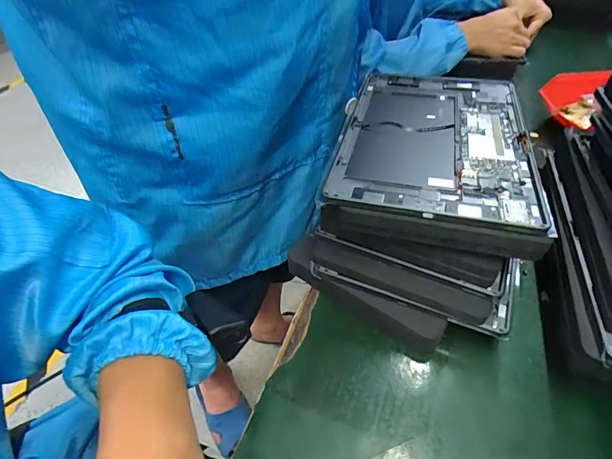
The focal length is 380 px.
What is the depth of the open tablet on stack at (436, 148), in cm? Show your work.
Edges: (323, 187), (550, 222)
Actual span ≈ 21.9 cm
Span in pixels = sqrt((550 - 323)^2 + (222 - 187)^2) = 230 px
Depth = focal length * actual span / span in pixels = 380 * 21.9 / 230 = 36.2 cm
